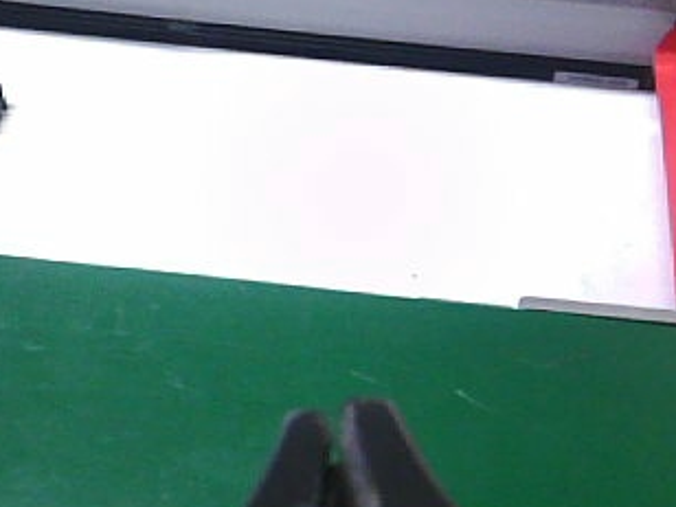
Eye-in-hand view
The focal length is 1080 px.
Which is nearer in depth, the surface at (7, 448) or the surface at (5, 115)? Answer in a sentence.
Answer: It looks like the surface at (7, 448) is nearer.
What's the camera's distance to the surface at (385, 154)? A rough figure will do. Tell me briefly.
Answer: Close to 469 mm.
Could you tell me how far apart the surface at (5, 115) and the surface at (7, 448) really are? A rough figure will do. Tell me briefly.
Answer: Roughly 210 mm.
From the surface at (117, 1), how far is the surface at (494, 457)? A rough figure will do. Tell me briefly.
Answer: Around 299 mm.
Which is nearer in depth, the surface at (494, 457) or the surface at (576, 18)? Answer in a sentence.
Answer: The nearer one is the surface at (494, 457).
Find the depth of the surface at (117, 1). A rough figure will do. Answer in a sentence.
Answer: I'd estimate 503 mm.
